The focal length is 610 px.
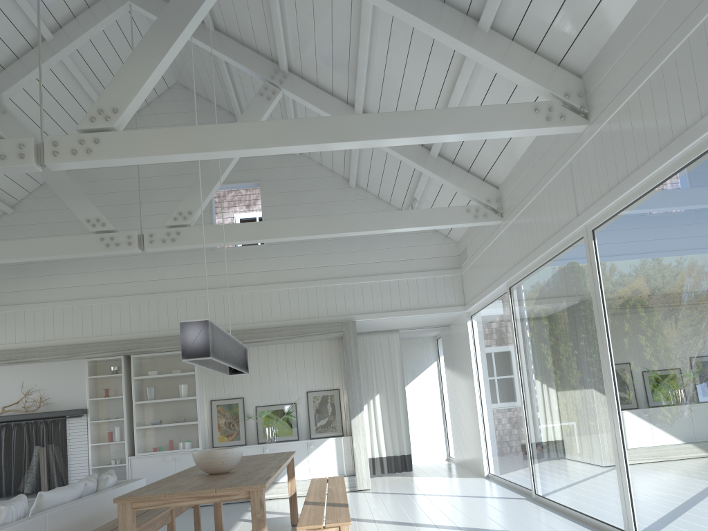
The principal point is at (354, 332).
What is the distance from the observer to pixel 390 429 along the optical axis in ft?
33.1

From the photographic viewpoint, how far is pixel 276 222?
6727 millimetres

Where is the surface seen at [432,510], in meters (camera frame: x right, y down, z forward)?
(0.84, 1.91, 6.54)

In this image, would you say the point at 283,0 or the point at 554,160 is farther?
the point at 283,0

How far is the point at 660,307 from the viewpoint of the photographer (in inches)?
151

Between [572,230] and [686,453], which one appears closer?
[686,453]

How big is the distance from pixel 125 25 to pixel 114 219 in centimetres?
266

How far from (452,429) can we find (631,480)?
648 centimetres

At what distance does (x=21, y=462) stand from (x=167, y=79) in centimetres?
630

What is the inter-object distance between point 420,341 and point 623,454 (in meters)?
7.65

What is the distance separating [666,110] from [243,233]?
14.4 ft

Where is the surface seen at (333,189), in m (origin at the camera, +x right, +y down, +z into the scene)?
(-0.31, -2.15, 9.18)

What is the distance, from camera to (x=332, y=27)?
18.9ft

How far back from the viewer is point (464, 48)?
182 inches

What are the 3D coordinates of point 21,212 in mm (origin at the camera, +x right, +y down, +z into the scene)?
(-4901, -1763, 8973)

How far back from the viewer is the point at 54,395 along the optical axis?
8767mm

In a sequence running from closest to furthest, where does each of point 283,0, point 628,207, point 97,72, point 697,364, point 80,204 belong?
point 697,364 < point 628,207 < point 283,0 < point 80,204 < point 97,72

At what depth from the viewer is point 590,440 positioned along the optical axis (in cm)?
506

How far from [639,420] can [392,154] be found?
412 cm

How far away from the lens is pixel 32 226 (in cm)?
895

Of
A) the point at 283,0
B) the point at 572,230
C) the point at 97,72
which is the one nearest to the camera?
the point at 572,230

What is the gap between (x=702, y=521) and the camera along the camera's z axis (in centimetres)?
359

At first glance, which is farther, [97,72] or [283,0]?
[97,72]
